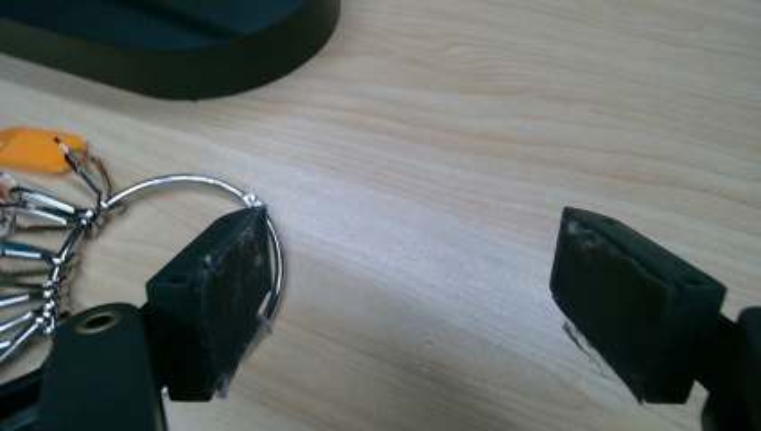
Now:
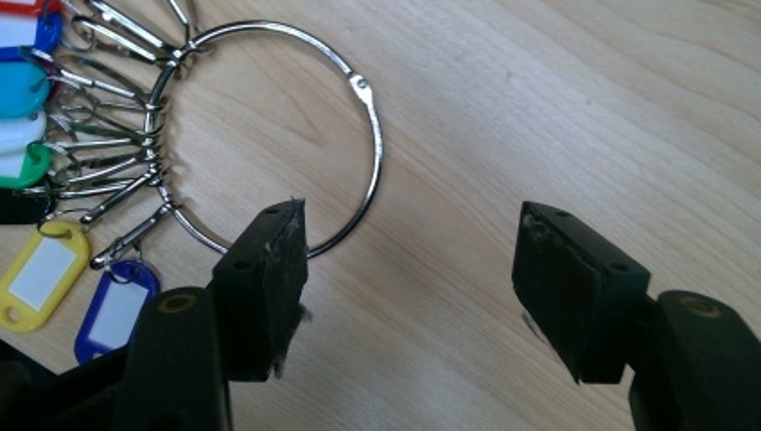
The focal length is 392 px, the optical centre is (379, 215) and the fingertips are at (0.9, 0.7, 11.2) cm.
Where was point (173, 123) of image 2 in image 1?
[80, 275]
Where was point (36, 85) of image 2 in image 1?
out of view
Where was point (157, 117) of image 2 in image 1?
[63, 269]
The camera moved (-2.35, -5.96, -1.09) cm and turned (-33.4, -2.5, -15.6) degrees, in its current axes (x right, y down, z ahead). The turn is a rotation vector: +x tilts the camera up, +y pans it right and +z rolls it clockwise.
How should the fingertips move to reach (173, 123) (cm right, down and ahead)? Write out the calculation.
Match in image 1: (80, 275)
Lens distortion: small
Corrected for the turn = (80, 275) rotated by (33.4, 2.5, 15.6) degrees = (91, -57)
Parallax in y = -57 − 123 = -180 px
Pixels from centre = -57 − 215 = -272 px
Depth = (focal length × move down − pixels from centre × move ahead) ÷ parallax = (392 × (-5.96) − (-272) × (-1.09)) ÷ (-180) = (-2336.32 − 296.48) ÷ (-180) = -2632.8 ÷ (-180) = 14.6 cm
Right of the camera = (x − centre x) × depth ÷ focal length = (173 − 379) × 14.6 ÷ 392 = -7.7 cm
Down from the camera = (y − centre y) × depth ÷ focal length = (123 − 215) × 14.6 ÷ 392 = -3.4 cm
Offset = (right, down, depth) − fingertips = (-7.7, -3.4, 14.6) − (0.9, 0.7, 11.2) = (-8.6, -4.1, 3.4) cm
Between the fingers? no
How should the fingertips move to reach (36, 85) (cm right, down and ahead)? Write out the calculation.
Match in image 1: out of view, so can't triangulate
Depth ≈ 13.5 cm
Right of the camera = (x − centre x) × depth ÷ focal length = (36 − 379) × 13.5 ÷ 392 = -11.8 cm
Down from the camera = (y − centre y) × depth ÷ focal length = (85 − 215) × 13.5 ÷ 392 = -4.5 cm
Offset = (right, down, depth) − fingertips = (-11.8, -4.5, 13.5) − (0.9, 0.7, 11.2) = (-12.7, -5.2, 2.3) cm
Between the fingers? no
